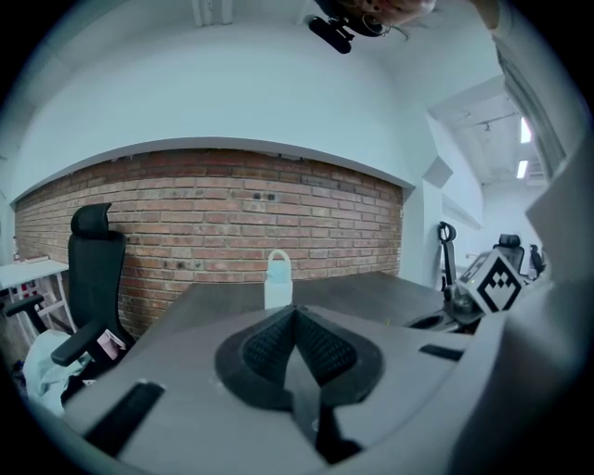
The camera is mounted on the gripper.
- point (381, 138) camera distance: 739 mm
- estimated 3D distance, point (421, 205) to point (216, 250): 1387 mm
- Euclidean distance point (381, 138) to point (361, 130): 186 mm
